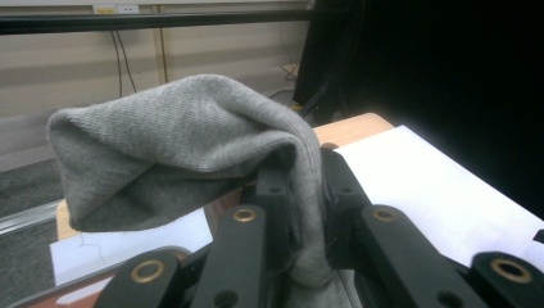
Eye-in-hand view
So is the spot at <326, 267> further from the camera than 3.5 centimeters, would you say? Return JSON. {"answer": true}
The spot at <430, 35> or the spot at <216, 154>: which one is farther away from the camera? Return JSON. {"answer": "spot at <430, 35>"}
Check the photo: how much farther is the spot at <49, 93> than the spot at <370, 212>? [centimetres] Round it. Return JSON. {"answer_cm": 112}
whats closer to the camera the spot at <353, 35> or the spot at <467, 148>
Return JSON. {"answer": "spot at <467, 148>"}
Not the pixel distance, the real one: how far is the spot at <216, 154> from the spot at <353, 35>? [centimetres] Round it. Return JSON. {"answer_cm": 153}
